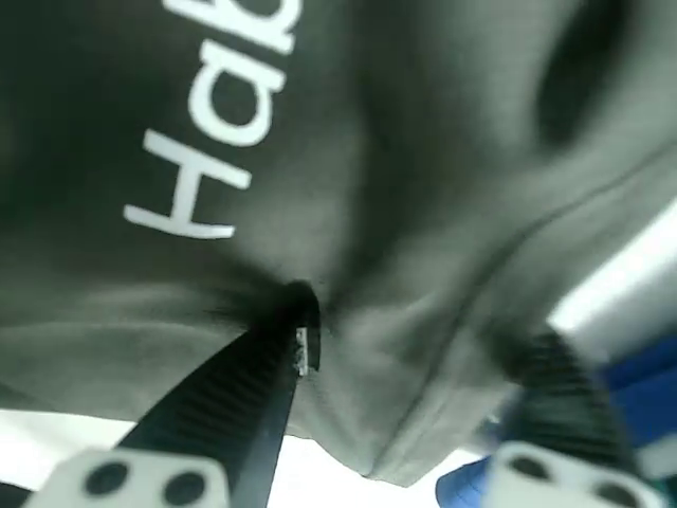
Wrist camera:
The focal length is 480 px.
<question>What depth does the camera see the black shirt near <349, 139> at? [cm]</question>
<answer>8.6 cm.</answer>
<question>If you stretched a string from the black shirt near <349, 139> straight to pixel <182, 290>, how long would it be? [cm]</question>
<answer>5.8 cm.</answer>
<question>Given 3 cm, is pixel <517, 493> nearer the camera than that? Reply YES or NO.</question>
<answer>NO.</answer>
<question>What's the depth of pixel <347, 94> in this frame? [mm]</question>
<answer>80 mm.</answer>
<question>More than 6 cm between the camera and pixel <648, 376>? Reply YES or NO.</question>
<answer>YES.</answer>
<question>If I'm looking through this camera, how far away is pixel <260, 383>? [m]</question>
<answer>0.098 m.</answer>
